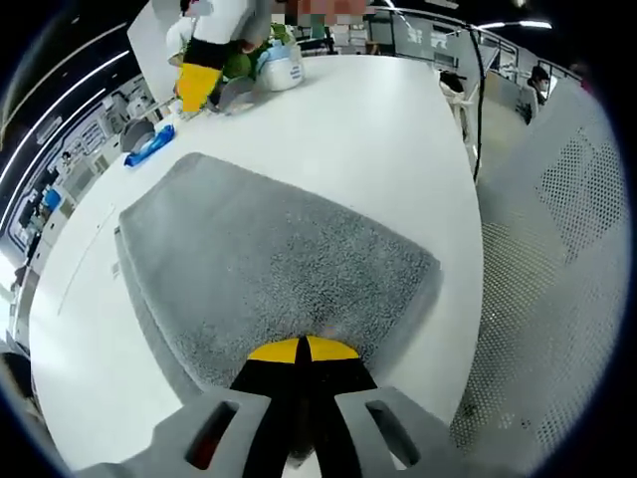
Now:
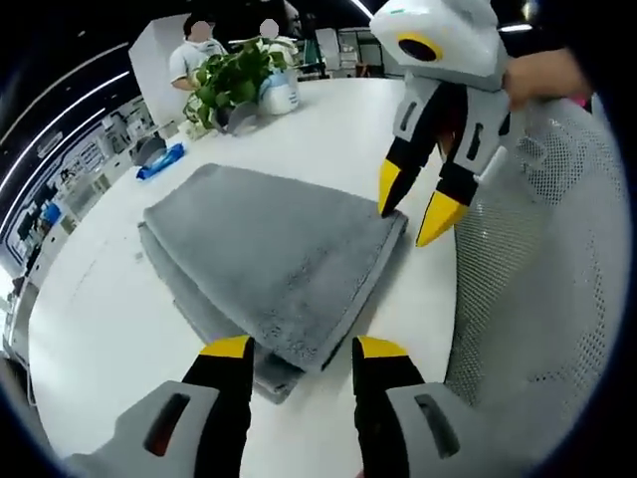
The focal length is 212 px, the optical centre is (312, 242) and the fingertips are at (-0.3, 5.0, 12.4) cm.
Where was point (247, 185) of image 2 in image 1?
[229, 186]
